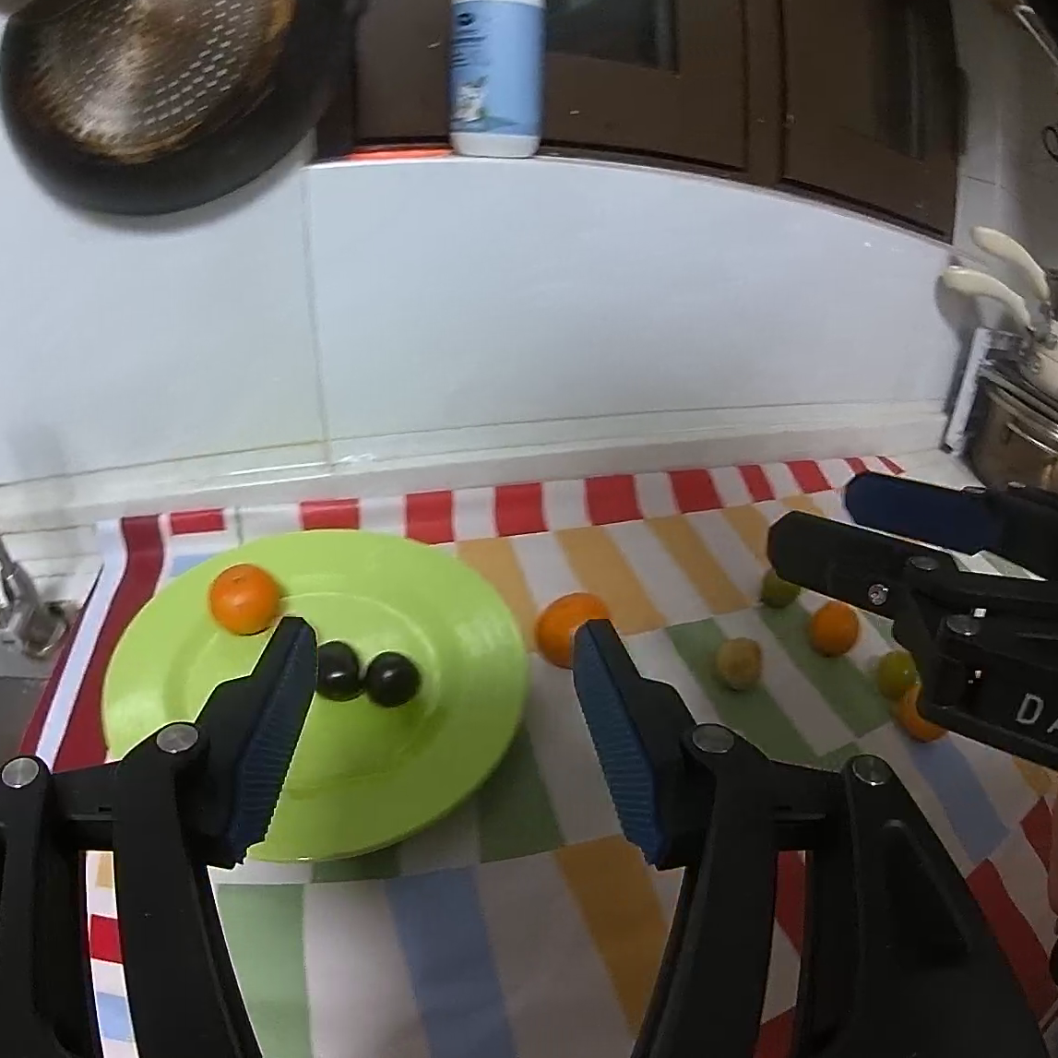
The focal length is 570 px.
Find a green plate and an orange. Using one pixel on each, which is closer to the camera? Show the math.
Green plate: pixel (371, 777), depth ≈ 22.2 cm
Orange: pixel (555, 626), depth ≈ 27.4 cm
Comparison: 22.2 < 27.4
Answer: green plate
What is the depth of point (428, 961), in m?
0.154
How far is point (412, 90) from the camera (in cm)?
32.9
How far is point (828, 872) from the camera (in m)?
0.050
